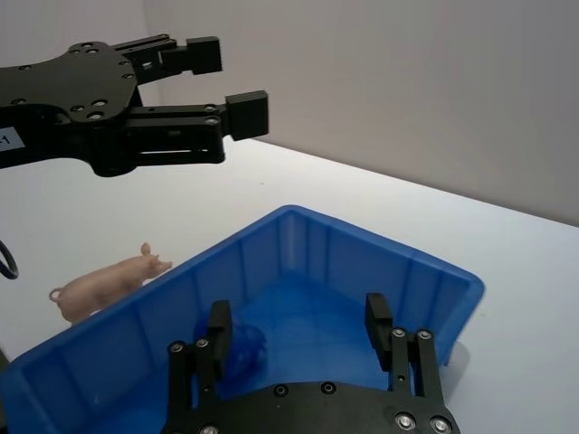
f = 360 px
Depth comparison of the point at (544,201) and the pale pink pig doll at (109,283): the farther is the point at (544,201).
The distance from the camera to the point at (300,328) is 29 cm.
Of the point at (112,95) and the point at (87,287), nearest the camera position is the point at (112,95).
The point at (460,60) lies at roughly 43 cm from the camera.
